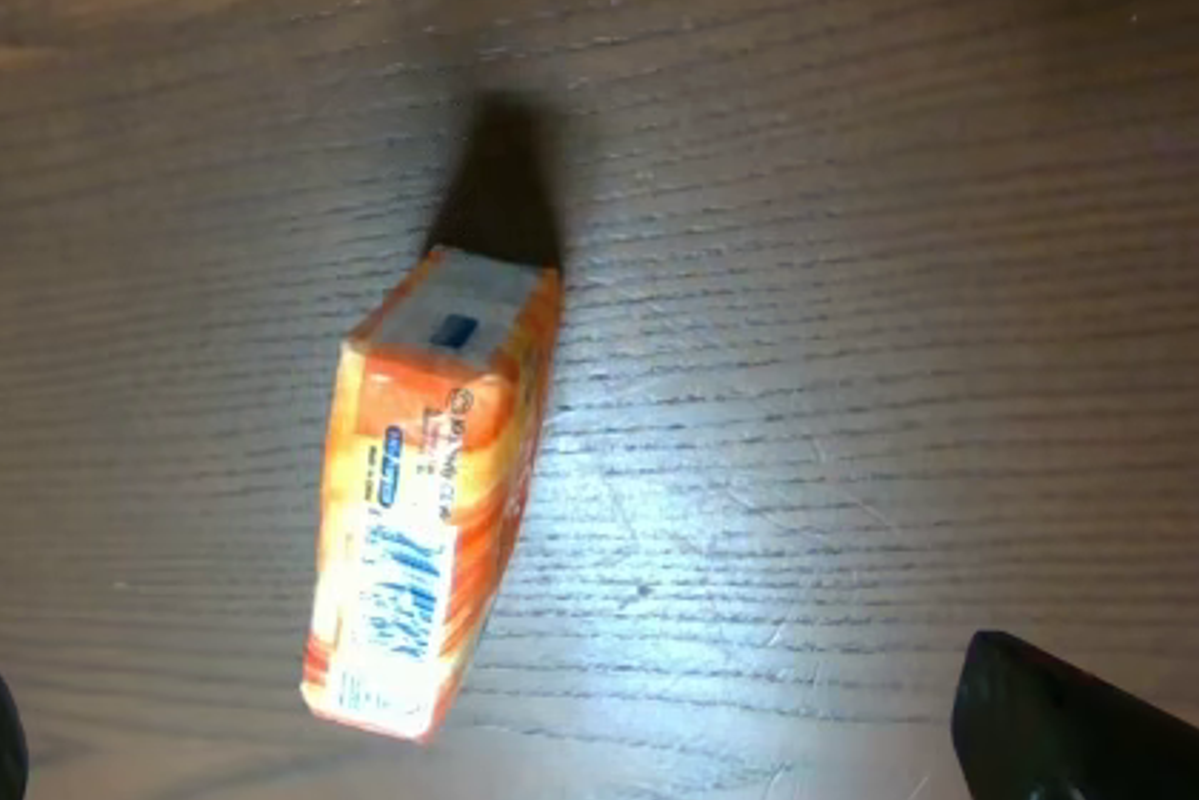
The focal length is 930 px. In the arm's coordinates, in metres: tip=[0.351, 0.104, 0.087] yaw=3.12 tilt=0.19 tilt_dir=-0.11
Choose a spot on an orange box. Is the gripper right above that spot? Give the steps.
Orange box: pixel (446, 358)
Going straight down, the gripper lands at: (555, 409)
Gap right in the image ≈ -0.012 m
Gap up in the image ≈ 0.022 m
Image right, in the arm's axes = (cos(yaw), sin(yaw)) = (cos(3.12), sin(3.12)) = (-1.000, 0.022)
Image up, in the arm's axes = (-sin(yaw), cos(yaw)) = (-0.022, -1.000)
Move = gap right · image right + gap up · image up = -0.012 · (-1.000, 0.022) + 0.022 · (-0.022, -1.000) = (0.012, -0.022) m
New position = tip + move = (0.351, 0.104) + (0.012, -0.022) = (0.363, 0.082) m
Distance to move = √(0.012² + (-0.022)²) = 0.025 m
Lined up (within 0.02 m)? 0.025 ≥ 0.02, so no
